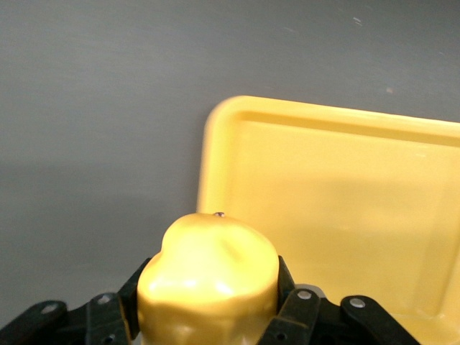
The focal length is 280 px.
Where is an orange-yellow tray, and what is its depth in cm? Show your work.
Location: (352, 190)
Opposite edges: (325, 293), (348, 109)
Size in the image = sqrt((348 - 325)^2 + (293 - 109)^2) = 185 px
True size: about 20.8 cm
Depth = focal length * true size / size in the image = 280 * 20.8 / 185 = 31.5 cm
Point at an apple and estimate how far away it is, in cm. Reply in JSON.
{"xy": [206, 289], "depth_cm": 10.7}
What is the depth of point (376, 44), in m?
0.276
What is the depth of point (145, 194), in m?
0.298
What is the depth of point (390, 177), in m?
0.301
